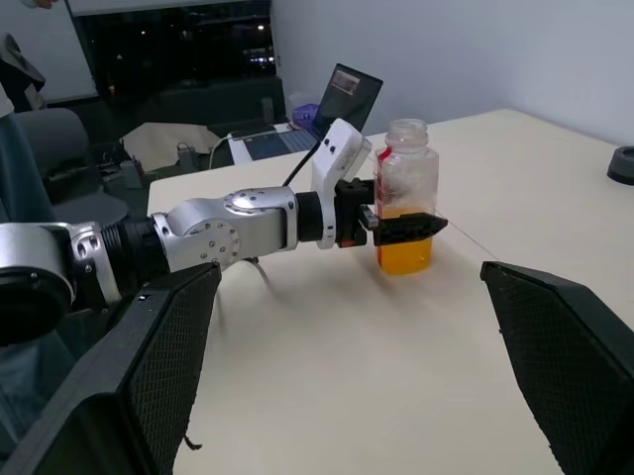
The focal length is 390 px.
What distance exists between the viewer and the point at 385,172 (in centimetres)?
35.5

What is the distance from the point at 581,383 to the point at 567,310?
1.3 cm

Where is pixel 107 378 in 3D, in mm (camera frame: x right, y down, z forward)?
(-30, 21, 57)

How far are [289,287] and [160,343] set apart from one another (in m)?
0.349

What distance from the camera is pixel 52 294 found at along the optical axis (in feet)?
0.850

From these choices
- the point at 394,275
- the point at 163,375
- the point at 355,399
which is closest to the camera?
the point at 163,375

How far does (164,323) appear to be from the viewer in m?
0.068

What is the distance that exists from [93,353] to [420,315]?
13.26 inches

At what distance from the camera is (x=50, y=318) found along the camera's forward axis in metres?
0.266

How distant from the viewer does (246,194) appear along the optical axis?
35.0cm

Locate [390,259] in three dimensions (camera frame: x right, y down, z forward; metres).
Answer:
(0.084, 0.024, 0.408)

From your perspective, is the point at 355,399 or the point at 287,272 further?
the point at 287,272

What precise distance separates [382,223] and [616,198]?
1.186 feet

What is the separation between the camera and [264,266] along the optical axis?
1.473 feet

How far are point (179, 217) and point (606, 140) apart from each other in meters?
0.711

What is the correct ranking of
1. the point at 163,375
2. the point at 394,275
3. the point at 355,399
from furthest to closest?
the point at 394,275
the point at 355,399
the point at 163,375

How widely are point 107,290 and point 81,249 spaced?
0.118 ft

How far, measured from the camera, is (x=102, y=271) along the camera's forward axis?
293 millimetres

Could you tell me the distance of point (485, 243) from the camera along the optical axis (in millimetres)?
443

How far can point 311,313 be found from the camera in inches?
14.83

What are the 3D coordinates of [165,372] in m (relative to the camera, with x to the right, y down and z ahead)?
(-0.025, 0.024, 0.069)

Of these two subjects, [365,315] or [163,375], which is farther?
[365,315]

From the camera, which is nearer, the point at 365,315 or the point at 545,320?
the point at 545,320
